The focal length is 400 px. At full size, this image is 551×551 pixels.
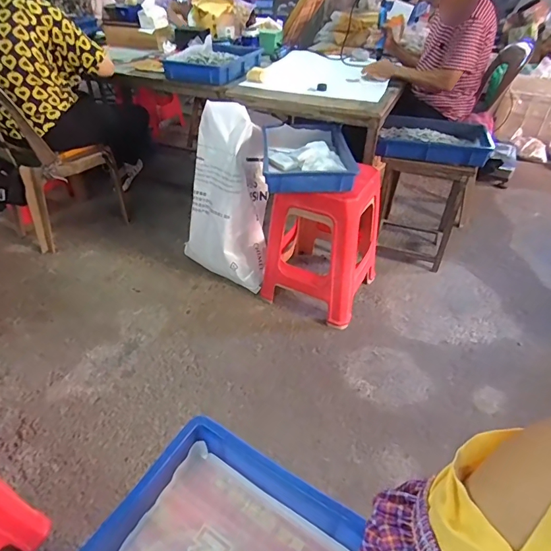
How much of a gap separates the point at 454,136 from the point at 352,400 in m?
1.013

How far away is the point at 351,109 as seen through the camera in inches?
50.81

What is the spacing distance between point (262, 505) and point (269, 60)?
1.686m

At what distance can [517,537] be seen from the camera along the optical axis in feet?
0.700

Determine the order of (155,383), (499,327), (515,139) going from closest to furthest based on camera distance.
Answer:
(155,383) → (499,327) → (515,139)

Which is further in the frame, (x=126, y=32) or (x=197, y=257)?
(x=126, y=32)

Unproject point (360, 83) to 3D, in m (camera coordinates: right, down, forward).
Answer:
(0.313, -0.705, 1.480)

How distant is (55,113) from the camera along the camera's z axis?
1390 millimetres

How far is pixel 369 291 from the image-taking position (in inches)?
61.48

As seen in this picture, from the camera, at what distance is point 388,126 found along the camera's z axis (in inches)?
58.45

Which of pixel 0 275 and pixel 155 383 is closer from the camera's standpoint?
pixel 155 383

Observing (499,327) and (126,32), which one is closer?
(499,327)

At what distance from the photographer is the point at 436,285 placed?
1569mm

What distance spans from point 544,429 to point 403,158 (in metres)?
1.284

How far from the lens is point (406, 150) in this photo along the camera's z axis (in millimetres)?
1353

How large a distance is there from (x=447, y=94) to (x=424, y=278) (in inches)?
27.07

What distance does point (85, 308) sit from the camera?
1.444 meters

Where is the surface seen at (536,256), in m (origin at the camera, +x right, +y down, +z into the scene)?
(1.095, -0.079, 1.690)

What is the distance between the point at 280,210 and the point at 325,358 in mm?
496

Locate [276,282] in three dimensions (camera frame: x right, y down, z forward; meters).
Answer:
(0.003, 0.024, 1.422)

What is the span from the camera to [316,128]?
1.378 metres

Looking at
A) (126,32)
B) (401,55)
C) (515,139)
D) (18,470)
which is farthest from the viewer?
(515,139)

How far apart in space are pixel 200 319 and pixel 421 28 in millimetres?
1823
